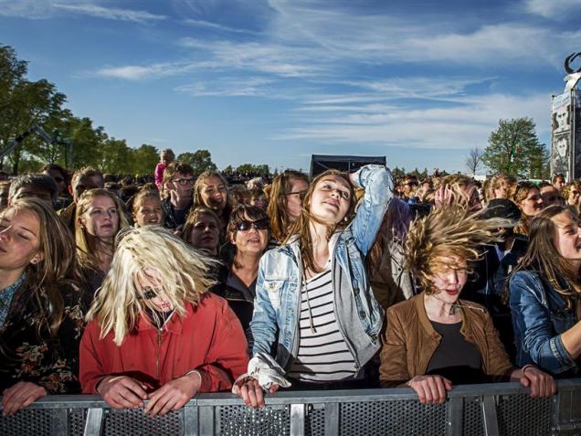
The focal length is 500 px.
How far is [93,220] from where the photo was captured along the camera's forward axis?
3671mm

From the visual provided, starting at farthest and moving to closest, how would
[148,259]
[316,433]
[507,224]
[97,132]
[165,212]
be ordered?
1. [97,132]
2. [165,212]
3. [507,224]
4. [148,259]
5. [316,433]

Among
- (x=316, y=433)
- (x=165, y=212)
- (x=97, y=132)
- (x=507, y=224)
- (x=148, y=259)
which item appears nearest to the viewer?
(x=316, y=433)

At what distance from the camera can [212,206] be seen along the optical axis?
5.32 meters

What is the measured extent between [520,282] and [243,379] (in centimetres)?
152

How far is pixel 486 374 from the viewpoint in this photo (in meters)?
2.36

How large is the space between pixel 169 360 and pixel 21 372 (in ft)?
2.13

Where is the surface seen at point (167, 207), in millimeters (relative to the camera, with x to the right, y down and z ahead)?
(-1434, -118, 5966)

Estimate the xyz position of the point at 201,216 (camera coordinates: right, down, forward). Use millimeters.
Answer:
(-733, -15, 4196)

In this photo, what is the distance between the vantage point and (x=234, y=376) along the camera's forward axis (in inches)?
91.2

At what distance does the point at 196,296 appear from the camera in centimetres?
236

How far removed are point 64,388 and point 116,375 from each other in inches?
10.7

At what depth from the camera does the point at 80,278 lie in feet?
9.13

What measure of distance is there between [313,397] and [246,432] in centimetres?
30

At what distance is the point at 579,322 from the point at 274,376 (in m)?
1.37

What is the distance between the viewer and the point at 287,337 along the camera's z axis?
8.43ft

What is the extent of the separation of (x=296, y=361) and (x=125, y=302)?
0.90 m

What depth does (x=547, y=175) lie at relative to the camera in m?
67.0

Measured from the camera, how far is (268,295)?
265cm

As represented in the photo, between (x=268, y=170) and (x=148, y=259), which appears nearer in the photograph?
(x=148, y=259)

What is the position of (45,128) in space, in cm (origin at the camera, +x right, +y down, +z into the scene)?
(-2106, -770, 4436)

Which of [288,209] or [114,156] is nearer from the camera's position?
[288,209]

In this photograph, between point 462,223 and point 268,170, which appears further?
point 268,170
